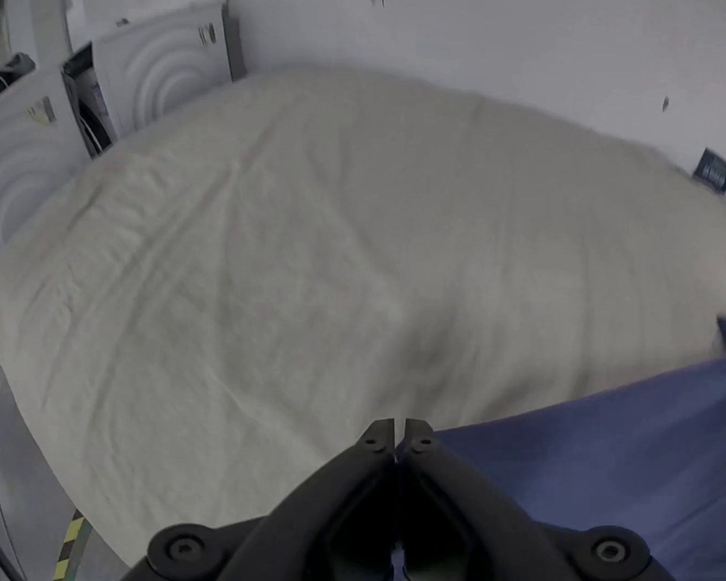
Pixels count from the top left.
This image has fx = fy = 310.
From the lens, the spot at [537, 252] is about 316 mm away.
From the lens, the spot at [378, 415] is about 221 mm away.
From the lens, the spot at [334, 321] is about 272 mm away.
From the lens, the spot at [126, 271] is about 320 mm away.
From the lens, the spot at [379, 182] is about 399 mm away.
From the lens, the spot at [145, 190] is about 431 mm away.
